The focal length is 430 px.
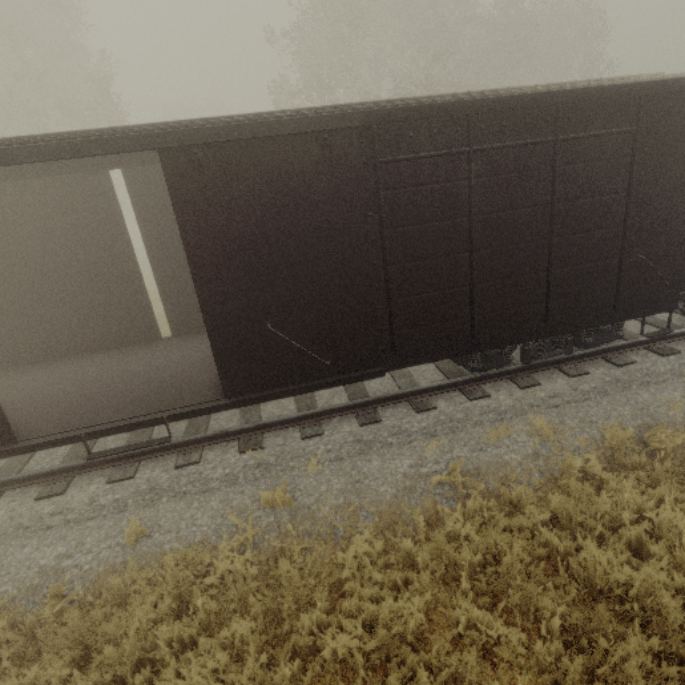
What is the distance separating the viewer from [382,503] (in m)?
6.07

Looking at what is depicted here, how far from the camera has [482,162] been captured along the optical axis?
5.83 m

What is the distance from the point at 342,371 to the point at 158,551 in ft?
11.3

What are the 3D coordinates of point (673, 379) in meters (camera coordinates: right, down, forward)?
(6.18, 0.70, 7.67)

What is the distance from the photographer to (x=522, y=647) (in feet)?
14.5

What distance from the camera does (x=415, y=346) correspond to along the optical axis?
6.65 m

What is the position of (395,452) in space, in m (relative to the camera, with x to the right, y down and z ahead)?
(0.87, 1.79, 6.87)

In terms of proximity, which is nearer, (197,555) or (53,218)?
(197,555)

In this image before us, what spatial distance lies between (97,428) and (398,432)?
177 inches

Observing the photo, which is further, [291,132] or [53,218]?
[53,218]

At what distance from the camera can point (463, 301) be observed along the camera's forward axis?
6.53 metres

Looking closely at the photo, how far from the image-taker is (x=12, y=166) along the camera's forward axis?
7.24 metres

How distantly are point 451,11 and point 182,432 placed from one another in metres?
29.3

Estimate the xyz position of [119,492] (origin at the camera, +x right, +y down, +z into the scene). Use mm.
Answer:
(-3438, 2323, 6739)

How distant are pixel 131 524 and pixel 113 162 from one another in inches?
238

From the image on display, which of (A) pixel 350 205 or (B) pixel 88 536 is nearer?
(A) pixel 350 205

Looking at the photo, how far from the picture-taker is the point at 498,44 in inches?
941

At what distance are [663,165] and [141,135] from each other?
7.36 metres

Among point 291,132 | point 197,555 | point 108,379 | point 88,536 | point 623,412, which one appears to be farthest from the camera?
point 108,379

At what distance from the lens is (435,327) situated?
6598 mm

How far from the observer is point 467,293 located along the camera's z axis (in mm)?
6494

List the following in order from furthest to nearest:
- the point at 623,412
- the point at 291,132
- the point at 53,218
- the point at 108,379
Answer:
the point at 53,218, the point at 108,379, the point at 623,412, the point at 291,132
